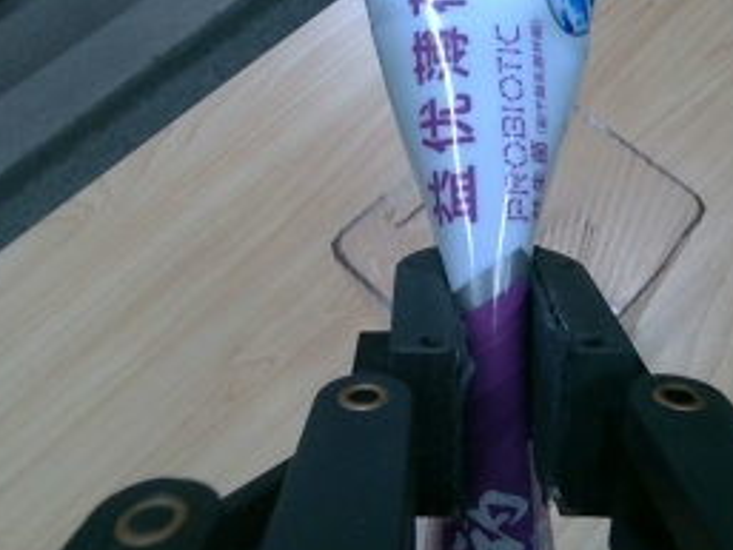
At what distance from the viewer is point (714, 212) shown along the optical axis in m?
0.322

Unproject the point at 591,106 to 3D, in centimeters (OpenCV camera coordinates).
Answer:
(14.0, -10.5, 37.2)

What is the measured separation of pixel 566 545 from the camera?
266mm

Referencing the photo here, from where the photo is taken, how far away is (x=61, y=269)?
390 millimetres

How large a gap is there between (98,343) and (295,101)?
0.194m

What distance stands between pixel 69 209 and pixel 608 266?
331 mm

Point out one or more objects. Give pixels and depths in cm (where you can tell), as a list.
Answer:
- box (637, 226): 25.5 cm
- tube (497, 95)

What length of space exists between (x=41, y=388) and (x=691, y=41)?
44.4 cm

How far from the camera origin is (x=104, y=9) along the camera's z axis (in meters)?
1.498

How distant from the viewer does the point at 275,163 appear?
0.397 metres

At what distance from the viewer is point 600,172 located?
0.820 feet

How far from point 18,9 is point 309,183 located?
1.538 meters

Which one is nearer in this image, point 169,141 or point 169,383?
point 169,383

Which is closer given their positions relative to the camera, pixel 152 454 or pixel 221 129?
pixel 152 454

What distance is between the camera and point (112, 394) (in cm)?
34.5

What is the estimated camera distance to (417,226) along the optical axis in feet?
0.831

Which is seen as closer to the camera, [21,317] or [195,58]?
[21,317]

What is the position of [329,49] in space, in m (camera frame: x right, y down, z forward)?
(-0.025, -0.159, 0.437)
